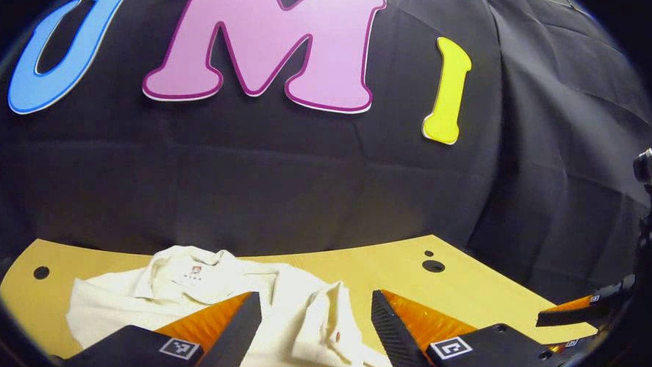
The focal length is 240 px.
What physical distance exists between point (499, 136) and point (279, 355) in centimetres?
84.9

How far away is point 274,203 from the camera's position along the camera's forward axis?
1.287 feet

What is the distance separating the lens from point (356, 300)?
353 millimetres

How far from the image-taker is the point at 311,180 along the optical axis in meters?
0.40

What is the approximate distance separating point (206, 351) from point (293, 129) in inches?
13.32

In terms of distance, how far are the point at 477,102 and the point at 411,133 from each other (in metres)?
0.28

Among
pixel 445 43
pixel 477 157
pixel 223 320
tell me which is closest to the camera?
pixel 223 320

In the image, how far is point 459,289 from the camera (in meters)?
0.36

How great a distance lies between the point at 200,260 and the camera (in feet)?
1.23

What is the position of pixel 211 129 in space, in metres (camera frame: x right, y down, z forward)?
(-0.167, -0.091, 0.304)

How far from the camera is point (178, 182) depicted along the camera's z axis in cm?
31.4

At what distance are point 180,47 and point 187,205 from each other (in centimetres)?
28.5

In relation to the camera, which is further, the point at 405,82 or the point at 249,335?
the point at 405,82

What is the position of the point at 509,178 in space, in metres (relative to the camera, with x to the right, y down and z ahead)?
(0.652, -0.027, 0.640)

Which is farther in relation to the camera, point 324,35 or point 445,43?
point 445,43

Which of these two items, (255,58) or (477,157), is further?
(477,157)

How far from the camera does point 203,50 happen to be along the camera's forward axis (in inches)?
9.68

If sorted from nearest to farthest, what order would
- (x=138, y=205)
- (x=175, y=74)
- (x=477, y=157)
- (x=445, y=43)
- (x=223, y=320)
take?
1. (x=223, y=320)
2. (x=175, y=74)
3. (x=138, y=205)
4. (x=445, y=43)
5. (x=477, y=157)

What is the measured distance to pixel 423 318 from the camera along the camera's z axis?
9.3cm

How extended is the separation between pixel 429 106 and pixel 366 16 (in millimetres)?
242

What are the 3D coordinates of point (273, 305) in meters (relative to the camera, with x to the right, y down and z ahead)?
(-0.082, 0.219, 0.316)

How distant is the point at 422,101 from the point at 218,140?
38.9 centimetres

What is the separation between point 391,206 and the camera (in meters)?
0.50
